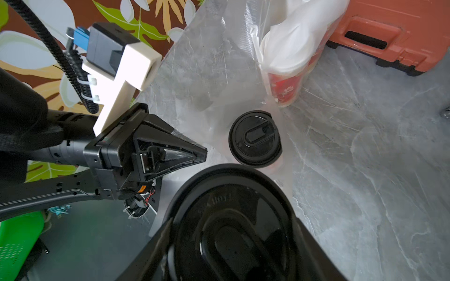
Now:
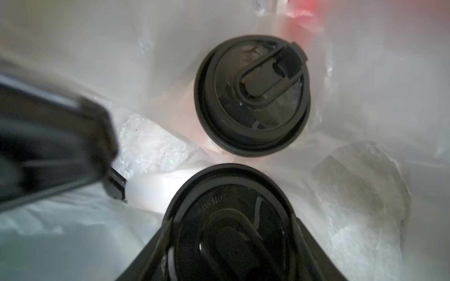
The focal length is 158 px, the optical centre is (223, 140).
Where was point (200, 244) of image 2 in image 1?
moved
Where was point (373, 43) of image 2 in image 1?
[348, 90]
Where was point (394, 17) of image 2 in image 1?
[364, 71]
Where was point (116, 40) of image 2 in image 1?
[173, 97]
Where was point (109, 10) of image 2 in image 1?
[170, 79]
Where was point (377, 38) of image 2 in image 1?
[351, 86]
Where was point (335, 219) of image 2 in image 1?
[321, 221]
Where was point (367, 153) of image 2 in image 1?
[346, 171]
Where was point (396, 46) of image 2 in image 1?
[367, 91]
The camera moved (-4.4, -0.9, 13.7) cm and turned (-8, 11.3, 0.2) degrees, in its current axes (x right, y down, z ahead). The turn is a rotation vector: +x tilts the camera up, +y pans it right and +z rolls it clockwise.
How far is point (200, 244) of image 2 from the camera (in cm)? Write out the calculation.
Match in image 1: it moved, so can't triangulate
Depth ≈ 8.5 cm
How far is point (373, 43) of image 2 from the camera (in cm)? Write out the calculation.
Match in image 1: (348, 90)
Lens distortion: small, but non-square pixels can throw off triangulation
Depth ≈ 28.4 cm
